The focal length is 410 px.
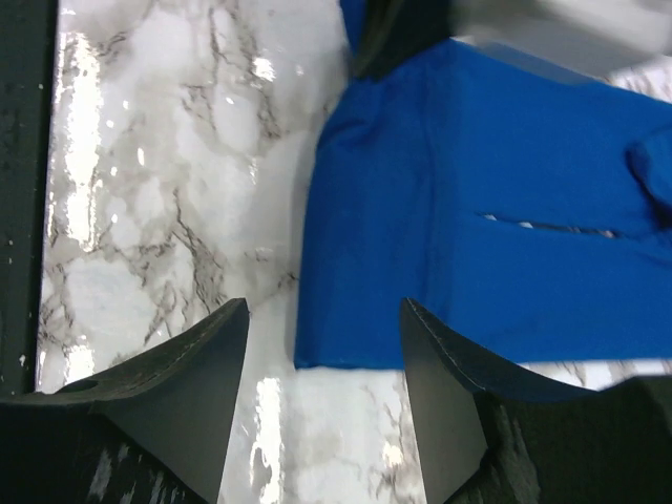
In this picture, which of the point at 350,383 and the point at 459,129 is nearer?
the point at 350,383

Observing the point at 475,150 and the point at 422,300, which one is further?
the point at 475,150

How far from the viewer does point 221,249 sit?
0.23m

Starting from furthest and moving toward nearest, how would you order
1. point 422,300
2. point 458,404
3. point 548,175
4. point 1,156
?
point 548,175, point 422,300, point 1,156, point 458,404

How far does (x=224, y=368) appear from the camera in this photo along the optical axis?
11.7 cm

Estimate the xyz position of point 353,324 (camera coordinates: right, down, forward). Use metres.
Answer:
(0.009, 0.043, 0.250)

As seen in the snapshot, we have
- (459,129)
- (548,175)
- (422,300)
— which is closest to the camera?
(422,300)

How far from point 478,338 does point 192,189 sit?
0.21 meters

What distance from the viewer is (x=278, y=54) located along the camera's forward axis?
0.834 feet

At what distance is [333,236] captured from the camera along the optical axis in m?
0.25

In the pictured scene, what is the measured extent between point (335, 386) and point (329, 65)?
20.2 cm

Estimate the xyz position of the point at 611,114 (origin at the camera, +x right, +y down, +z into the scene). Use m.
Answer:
(0.228, -0.117, 0.341)

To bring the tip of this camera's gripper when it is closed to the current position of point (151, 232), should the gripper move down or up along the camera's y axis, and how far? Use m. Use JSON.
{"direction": "up", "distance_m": 0.031}

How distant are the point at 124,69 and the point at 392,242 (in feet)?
0.60

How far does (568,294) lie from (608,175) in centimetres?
10.8

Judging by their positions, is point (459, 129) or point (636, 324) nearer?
point (459, 129)

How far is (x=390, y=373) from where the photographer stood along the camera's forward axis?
0.26 metres

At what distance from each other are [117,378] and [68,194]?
0.554 feet

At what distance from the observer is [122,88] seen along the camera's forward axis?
0.22 meters

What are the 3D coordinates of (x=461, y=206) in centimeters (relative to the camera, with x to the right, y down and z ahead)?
(8.4, -3.3, 28.3)

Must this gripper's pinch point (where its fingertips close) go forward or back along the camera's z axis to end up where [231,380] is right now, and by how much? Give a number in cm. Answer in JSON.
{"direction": "back", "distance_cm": 2.4}

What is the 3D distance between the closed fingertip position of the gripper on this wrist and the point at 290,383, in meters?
0.11

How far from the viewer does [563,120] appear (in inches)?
12.71

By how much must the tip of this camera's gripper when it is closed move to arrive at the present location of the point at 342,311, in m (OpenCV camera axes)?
(0.008, 0.015, 0.099)

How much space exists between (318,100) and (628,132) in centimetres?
27.3

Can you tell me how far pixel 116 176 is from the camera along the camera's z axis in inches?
8.53

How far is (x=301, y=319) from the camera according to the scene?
0.773ft
